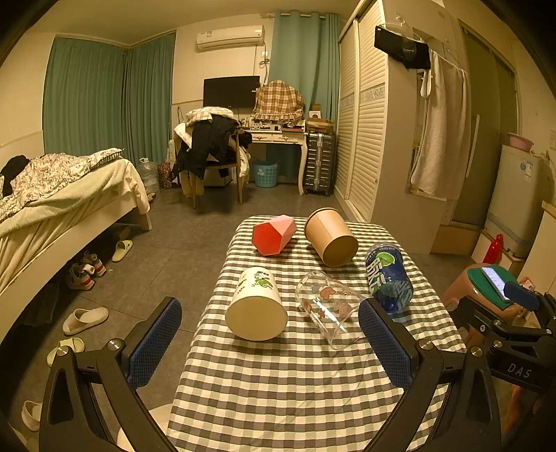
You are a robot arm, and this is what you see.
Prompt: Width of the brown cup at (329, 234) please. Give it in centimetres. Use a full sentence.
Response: Width-wise, the brown cup at (329, 234) comes in at 7.2 centimetres.

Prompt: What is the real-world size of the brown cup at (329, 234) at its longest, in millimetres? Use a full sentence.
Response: Taking its longest dimension, the brown cup at (329, 234) measures about 118 millimetres.

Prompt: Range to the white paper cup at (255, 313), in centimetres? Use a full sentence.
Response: The camera sees the white paper cup at (255, 313) at a depth of 22.8 centimetres.

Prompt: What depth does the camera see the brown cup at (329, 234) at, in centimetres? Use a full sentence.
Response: The z-distance from the camera to the brown cup at (329, 234) is 36.3 centimetres.

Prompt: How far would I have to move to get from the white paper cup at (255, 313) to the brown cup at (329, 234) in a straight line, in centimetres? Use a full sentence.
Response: distance from the white paper cup at (255, 313) to the brown cup at (329, 234) is roughly 20.1 centimetres

